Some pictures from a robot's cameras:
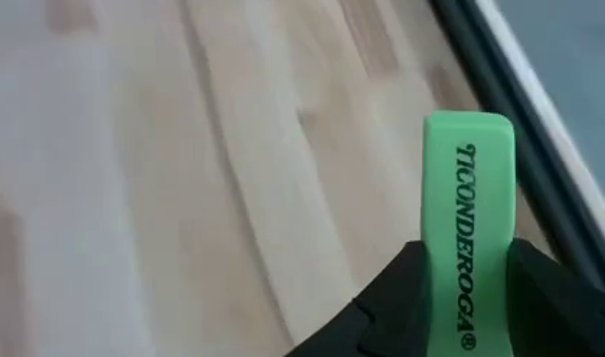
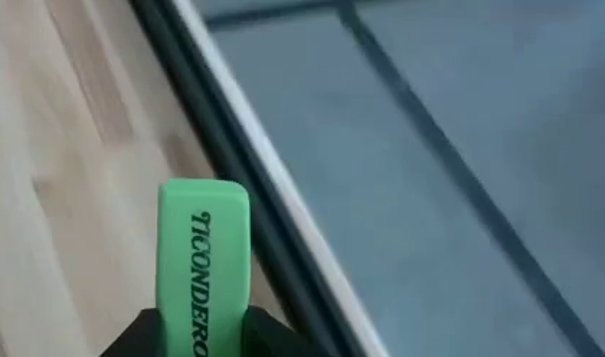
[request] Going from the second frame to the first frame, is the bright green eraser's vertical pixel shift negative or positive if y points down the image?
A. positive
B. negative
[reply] B.
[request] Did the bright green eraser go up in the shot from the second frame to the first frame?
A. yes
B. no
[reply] A.
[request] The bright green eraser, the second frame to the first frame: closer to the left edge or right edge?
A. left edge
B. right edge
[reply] B.
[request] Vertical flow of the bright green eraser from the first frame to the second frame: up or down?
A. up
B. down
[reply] B.
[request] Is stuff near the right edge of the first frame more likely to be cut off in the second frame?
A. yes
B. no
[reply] B.
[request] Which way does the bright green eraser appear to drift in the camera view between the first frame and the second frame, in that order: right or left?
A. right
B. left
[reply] B.
